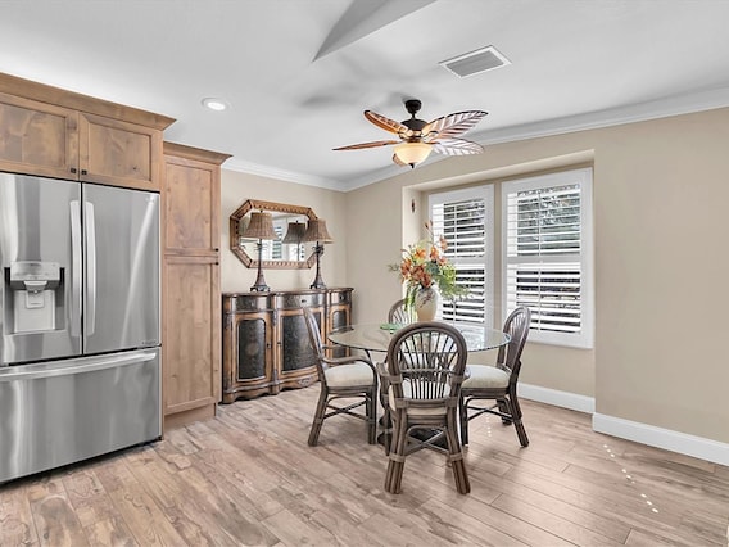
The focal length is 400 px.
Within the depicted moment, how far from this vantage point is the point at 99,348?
2.81 m

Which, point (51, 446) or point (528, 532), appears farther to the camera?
point (51, 446)

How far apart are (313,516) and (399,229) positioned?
10.9 feet

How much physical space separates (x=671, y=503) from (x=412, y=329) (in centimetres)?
174

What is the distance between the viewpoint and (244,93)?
2862mm

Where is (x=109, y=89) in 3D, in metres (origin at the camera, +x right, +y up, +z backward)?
(-1.72, 1.25, -2.78)

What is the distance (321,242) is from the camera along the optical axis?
497 centimetres

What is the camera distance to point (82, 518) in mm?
2206

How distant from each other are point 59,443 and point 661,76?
14.9ft

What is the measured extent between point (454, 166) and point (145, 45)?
2.96 m

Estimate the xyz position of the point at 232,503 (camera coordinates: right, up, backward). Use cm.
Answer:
(-74, -131, -230)

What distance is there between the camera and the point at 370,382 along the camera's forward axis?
307cm

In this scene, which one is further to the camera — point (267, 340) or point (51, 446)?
point (267, 340)

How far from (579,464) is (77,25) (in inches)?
154

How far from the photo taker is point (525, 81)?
2.65 metres

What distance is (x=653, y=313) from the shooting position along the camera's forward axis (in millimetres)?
2935

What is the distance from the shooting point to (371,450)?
295 centimetres

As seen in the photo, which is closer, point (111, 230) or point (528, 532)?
point (528, 532)

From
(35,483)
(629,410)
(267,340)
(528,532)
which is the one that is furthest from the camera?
(267,340)

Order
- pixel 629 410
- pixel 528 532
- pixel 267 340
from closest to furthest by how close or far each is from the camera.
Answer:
pixel 528 532 < pixel 629 410 < pixel 267 340

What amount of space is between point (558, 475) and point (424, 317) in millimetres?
1375

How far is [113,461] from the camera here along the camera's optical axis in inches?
113

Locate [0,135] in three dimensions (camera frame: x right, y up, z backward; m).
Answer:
(-2.17, 0.82, -2.48)
